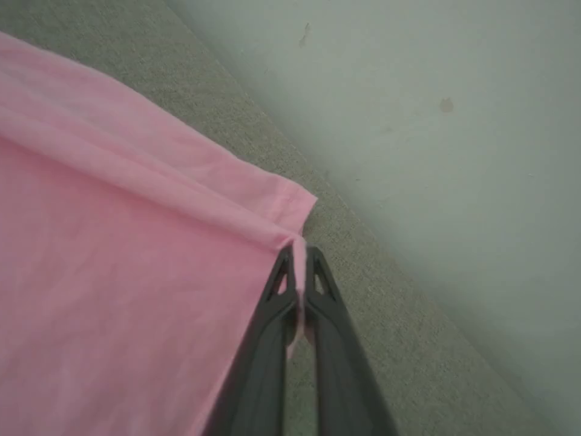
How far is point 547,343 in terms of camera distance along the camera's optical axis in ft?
0.858

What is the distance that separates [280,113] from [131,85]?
0.612 feet

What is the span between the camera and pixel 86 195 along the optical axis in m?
0.170

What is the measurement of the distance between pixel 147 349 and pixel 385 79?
9.50 inches

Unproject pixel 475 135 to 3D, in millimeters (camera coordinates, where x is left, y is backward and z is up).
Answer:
(-133, -207, 59)

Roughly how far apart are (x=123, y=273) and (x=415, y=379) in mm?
169

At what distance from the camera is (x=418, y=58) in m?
0.204

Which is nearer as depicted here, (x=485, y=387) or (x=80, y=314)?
(x=80, y=314)

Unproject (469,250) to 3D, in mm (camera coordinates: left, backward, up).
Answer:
(-162, -263, -29)

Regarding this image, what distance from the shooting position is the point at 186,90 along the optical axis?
0.176 metres

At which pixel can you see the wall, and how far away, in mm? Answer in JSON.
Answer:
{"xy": [520, 151], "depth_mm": 193}

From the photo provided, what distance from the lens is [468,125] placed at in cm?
20.6

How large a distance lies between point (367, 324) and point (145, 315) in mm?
119

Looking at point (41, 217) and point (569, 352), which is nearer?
point (41, 217)

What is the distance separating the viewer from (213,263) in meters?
0.185

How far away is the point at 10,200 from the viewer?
0.511ft

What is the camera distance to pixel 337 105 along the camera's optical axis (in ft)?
0.892
